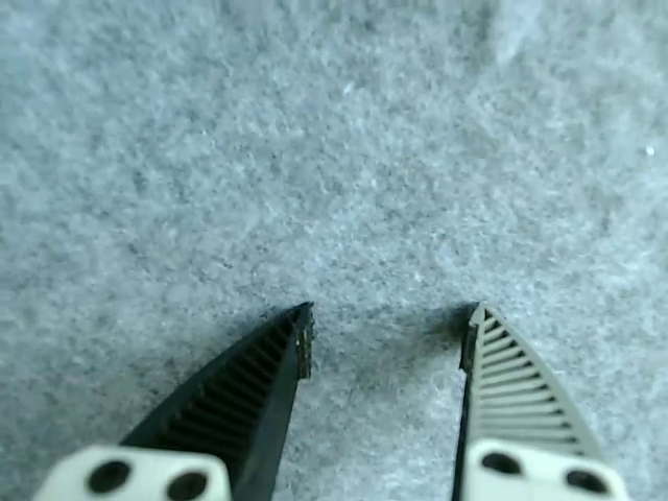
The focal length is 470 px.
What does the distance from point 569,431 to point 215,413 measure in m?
0.066

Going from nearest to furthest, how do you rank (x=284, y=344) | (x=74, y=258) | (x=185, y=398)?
1. (x=185, y=398)
2. (x=284, y=344)
3. (x=74, y=258)

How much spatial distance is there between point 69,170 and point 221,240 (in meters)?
0.044

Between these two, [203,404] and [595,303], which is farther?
[595,303]

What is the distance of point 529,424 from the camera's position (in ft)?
0.279

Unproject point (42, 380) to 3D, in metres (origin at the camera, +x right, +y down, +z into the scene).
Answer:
(-0.097, 0.043, 0.156)

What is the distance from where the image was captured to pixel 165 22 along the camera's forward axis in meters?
0.114

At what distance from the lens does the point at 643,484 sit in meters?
0.172

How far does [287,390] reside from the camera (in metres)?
0.114

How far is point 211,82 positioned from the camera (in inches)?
4.68

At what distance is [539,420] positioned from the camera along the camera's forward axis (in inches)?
3.38

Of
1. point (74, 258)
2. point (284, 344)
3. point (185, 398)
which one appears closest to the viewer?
point (185, 398)

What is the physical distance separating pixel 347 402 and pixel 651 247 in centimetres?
10.3

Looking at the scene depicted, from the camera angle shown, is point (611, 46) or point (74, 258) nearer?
point (611, 46)

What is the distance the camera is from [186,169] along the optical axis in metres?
0.128

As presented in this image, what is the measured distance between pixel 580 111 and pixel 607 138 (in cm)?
1.1

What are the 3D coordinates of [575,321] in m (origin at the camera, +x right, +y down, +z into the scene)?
(0.074, 0.022, 0.145)

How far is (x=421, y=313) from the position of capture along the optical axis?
5.67 inches

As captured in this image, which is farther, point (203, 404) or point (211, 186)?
point (211, 186)

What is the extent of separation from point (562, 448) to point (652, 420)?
110 mm

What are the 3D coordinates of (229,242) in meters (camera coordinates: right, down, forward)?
(-0.031, -0.002, 0.136)

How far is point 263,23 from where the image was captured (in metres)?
0.114

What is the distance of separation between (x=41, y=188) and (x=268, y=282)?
0.067 m
